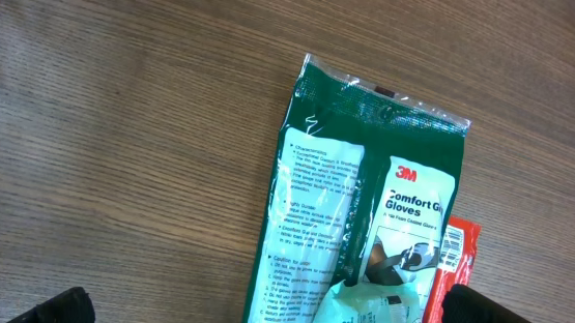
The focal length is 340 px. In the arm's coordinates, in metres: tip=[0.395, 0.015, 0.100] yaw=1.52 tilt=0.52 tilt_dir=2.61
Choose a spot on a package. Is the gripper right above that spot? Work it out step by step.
Package: at (370, 144)
Spot straight below the gripper: (221, 243)
Gap right in the image: about 0.092 m
Gap up in the image: about 0.062 m
Image right, in the arm's axes = (cos(yaw), sin(yaw)) = (cos(1.52), sin(1.52)) = (0.051, 0.999)
Image up, in the arm's axes = (-sin(yaw), cos(yaw)) = (-0.999, 0.051)
Move = gap right * image right + gap up * image up = 0.092 * (0.051, 0.999) + 0.062 * (-0.999, 0.051) = (-0.057, 0.095) m
Target = tip + move = (0.395, 0.015) + (-0.057, 0.095) = (0.338, 0.110) m
Distance to move = sqrt((-0.057)^2 + 0.095^2) = 0.111 m
Lined up (within 0.02 m)? 0.111 >= 0.02, so no
